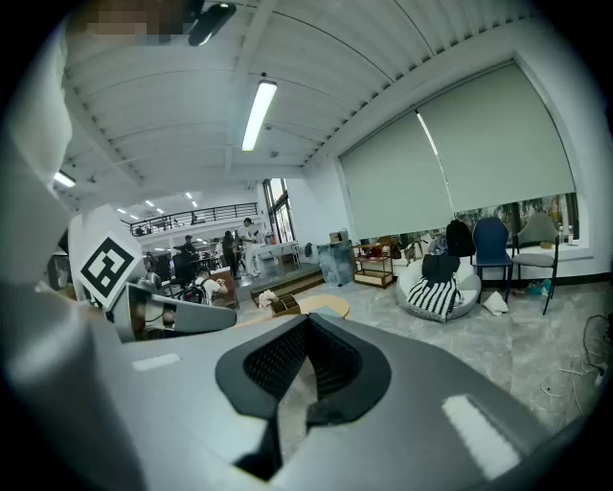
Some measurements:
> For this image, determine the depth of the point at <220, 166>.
The scene depth at the point at <220, 166> is 2.59 metres.
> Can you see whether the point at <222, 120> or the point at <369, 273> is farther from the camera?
Seen from the camera, of the point at <222, 120> and the point at <369, 273> the further one is the point at <369, 273>.
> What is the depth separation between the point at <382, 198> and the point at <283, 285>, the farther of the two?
The distance from the camera to the point at <283, 285> exceeds that to the point at <382, 198> by 0.65 metres.
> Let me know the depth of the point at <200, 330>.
In camera coordinates, the point at <200, 330> has a depth of 0.12 metres.
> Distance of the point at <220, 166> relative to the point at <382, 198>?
The distance of the point at <382, 198> from the point at <220, 166> is about 3.25 metres.
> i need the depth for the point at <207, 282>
The distance between the lens and the point at <207, 282> is 1.76 metres.
